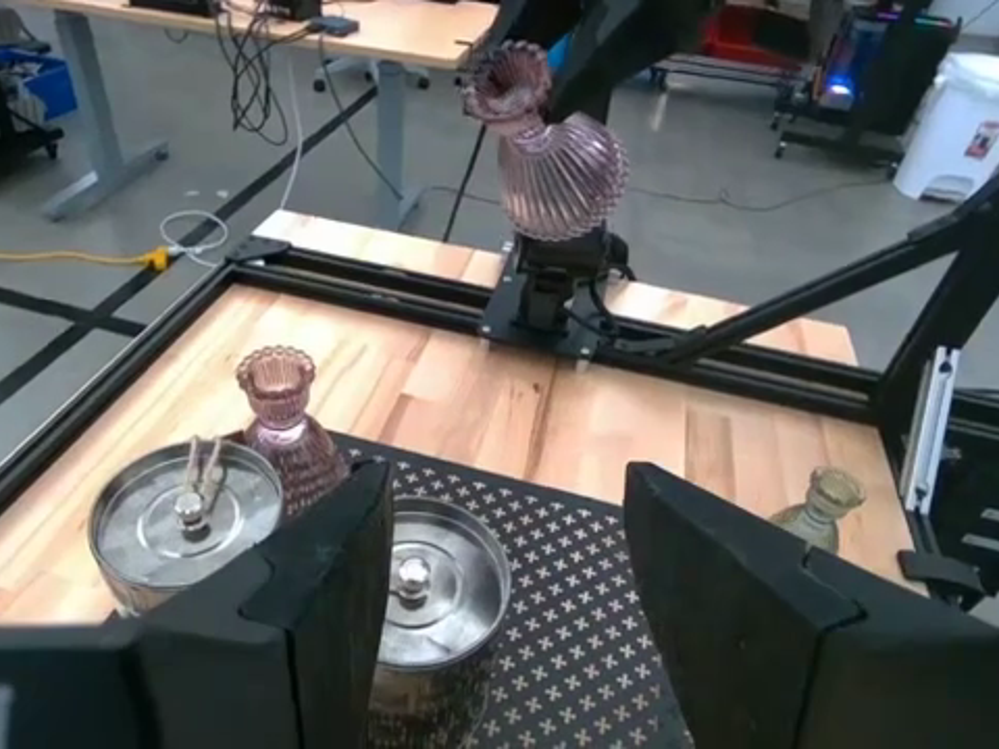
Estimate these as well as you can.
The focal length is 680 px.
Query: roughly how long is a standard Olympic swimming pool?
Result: An Olympic swimming pool is 50 metres long.
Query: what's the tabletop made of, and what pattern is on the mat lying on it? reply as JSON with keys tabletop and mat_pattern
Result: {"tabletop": "light wood", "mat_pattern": "small light crosses on a dark background"}
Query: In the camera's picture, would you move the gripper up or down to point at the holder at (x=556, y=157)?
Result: up
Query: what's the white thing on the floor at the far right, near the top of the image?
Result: It looks like a white plastic trash bin with a label on its side.
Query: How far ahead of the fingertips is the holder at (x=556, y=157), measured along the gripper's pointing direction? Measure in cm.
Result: 21.5
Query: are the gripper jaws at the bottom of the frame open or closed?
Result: The gripper jaws are open, with a wide gap between them.
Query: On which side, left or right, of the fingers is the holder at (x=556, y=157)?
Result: right
